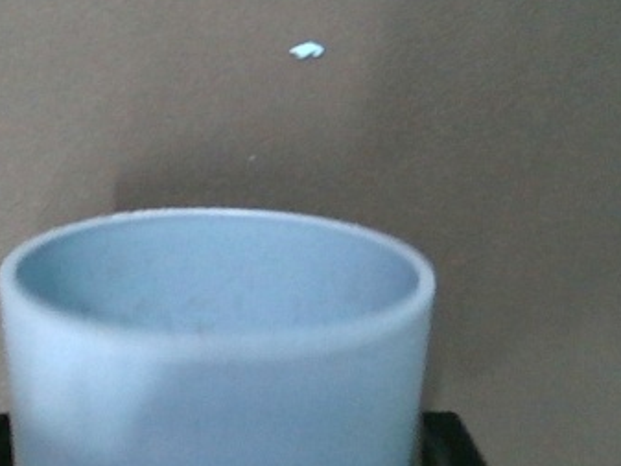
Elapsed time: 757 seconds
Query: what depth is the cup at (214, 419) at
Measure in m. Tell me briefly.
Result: The depth is 0.105 m.
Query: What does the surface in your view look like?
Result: It is a plain, dull grey-brown surface.
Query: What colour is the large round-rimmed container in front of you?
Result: light blue
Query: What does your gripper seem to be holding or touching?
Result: a cup
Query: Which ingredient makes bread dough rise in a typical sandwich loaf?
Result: yeast
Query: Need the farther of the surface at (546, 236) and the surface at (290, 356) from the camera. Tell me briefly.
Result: It's the surface at (546, 236).
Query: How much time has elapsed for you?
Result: 757 seconds have elapsed.
